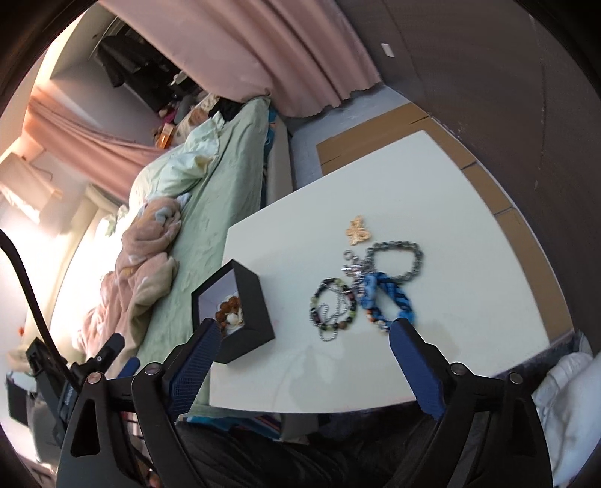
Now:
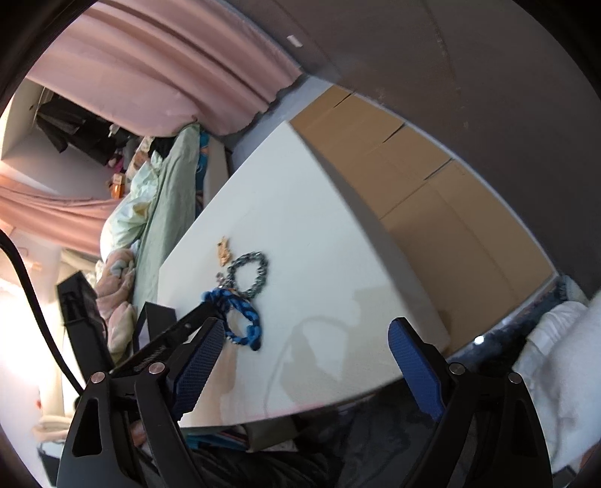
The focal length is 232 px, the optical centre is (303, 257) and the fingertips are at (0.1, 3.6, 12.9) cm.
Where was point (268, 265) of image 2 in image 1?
[422, 258]
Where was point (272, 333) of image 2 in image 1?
[426, 321]
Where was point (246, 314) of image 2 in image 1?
[398, 299]
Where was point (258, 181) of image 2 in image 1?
[399, 177]
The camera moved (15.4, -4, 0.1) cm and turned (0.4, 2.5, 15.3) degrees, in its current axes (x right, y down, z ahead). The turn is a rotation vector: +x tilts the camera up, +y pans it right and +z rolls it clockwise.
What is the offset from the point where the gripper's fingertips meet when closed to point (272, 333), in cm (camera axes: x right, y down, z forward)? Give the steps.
Match in image 1: (426, 321)
Lens distortion: too large to triangulate
Depth ≈ 20.5 cm
Right of the camera ≈ -2.8 cm
Down from the camera ≈ 7.0 cm
Offset = (right, down, depth) − fingertips = (-2.8, 7.0, 20.5) − (0.1, 3.6, 12.9) = (-2.9, 3.4, 7.6) cm
Between the fingers? no
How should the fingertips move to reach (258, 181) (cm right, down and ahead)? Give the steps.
Match in image 1: (399, 177)
Lens distortion: too large to triangulate
Depth ≈ 30.6 cm
Right of the camera ≈ -6.2 cm
Down from the camera ≈ -10.6 cm
Offset = (right, down, depth) − fingertips = (-6.2, -10.6, 30.6) − (0.1, 3.6, 12.9) = (-6.3, -14.2, 17.7) cm
Between the fingers? no
